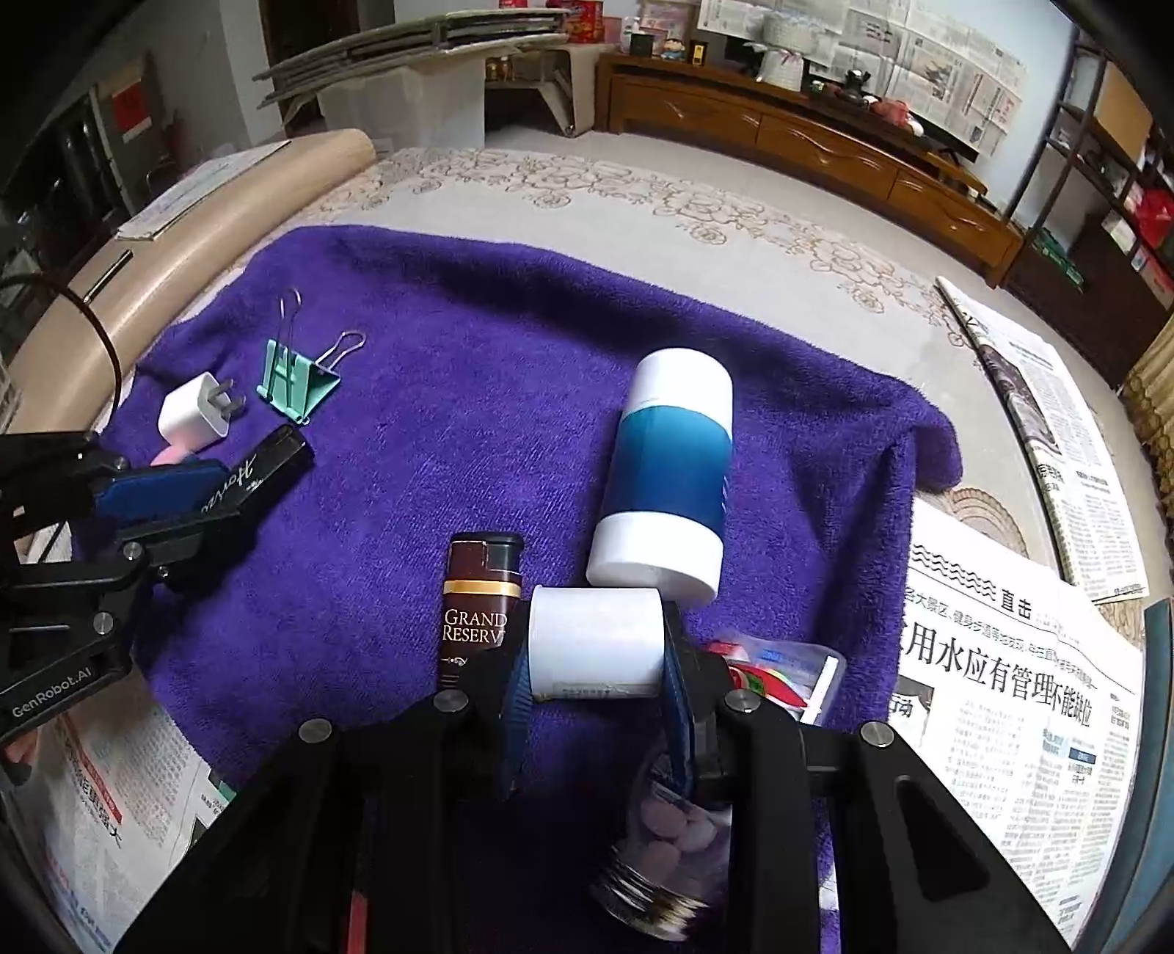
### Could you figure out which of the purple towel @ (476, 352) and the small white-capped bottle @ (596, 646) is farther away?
It would be the purple towel.

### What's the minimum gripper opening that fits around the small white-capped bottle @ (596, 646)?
About 3.1 cm.

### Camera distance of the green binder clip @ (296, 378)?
Around 15.2 cm.

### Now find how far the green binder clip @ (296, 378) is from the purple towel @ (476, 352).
It's about 7.9 cm.

